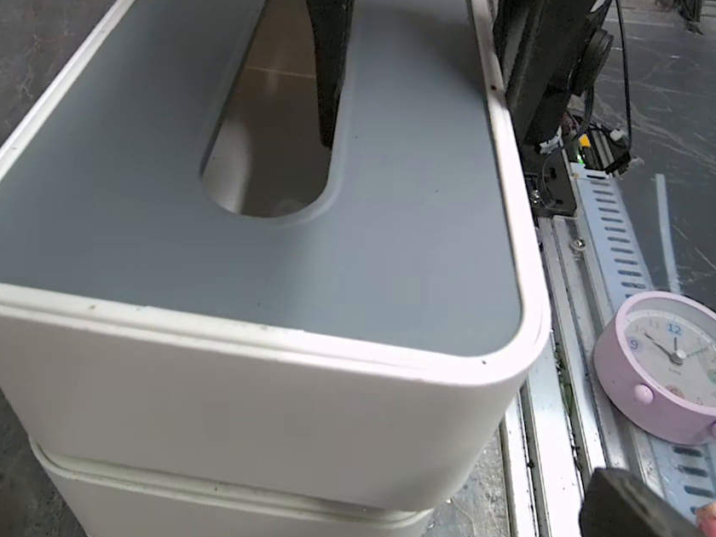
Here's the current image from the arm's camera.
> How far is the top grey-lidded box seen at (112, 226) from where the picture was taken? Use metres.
0.110 m.
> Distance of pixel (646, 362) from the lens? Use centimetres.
38.8 cm.
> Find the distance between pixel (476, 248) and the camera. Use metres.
That's 0.120 m.
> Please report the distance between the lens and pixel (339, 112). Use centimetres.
About 14.1 cm.
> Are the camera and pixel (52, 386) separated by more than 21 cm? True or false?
false
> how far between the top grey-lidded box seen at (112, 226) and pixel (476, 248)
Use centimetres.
Around 7.4 cm, point to point.
